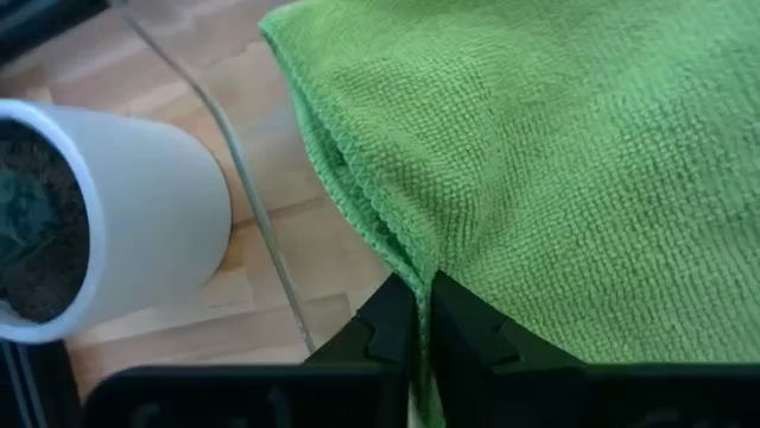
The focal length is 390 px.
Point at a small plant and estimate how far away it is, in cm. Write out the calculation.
Location: (24, 216)
Opposite edges: (28, 174), (28, 255)
Size in the image = 255 - 174 = 81 px
True size ~ 3.0 cm
Distance from the camera = focal length * true size / size in the image = 390 * 3.0 / 81 = 14.4 cm
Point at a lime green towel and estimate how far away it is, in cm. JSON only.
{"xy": [558, 155], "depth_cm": 14.3}
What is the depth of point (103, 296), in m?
0.15
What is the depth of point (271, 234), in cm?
20.0
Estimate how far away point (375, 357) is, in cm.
6.0
